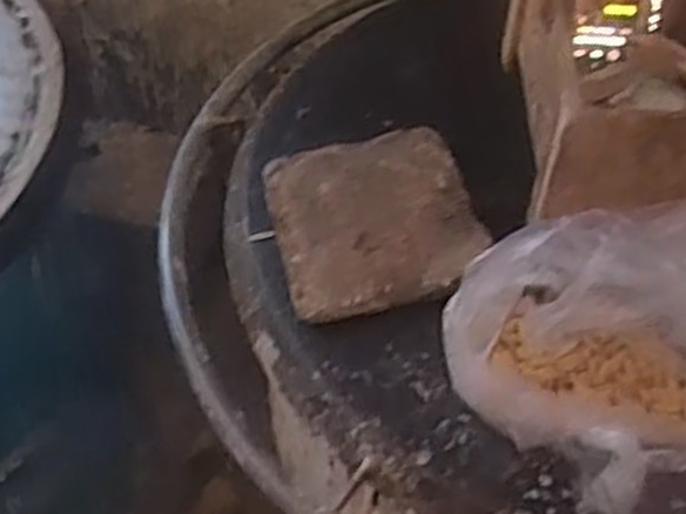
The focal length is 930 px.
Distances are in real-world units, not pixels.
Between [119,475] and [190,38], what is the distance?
25.37 inches

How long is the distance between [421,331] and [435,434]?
8.1 centimetres

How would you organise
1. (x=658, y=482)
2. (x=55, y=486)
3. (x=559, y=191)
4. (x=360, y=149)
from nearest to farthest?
(x=658, y=482) < (x=559, y=191) < (x=360, y=149) < (x=55, y=486)

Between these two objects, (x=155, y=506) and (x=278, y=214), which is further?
(x=155, y=506)

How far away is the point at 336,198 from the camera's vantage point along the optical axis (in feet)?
2.446

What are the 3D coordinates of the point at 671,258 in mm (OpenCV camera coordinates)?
(218, 1, 627)

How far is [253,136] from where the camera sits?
82.1 centimetres

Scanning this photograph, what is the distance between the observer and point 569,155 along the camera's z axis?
650 mm

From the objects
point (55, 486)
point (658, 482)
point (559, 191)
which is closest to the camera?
point (658, 482)

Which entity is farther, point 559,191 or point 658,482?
point 559,191

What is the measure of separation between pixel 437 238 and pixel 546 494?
214 millimetres

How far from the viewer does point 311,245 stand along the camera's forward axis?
0.722 meters

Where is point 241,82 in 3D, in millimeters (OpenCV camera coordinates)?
(-100, -171, 912)

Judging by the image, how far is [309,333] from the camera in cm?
67.5

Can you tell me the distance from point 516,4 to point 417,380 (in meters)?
0.364

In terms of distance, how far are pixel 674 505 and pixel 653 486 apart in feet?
0.057

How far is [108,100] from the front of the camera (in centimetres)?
148.9

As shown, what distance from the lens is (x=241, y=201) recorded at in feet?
2.563

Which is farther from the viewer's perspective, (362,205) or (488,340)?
(362,205)

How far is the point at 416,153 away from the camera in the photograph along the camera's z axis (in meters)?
0.770

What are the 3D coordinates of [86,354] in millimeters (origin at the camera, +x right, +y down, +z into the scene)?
(-369, 141, 1320)

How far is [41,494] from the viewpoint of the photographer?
1250mm

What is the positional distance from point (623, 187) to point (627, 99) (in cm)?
10.3
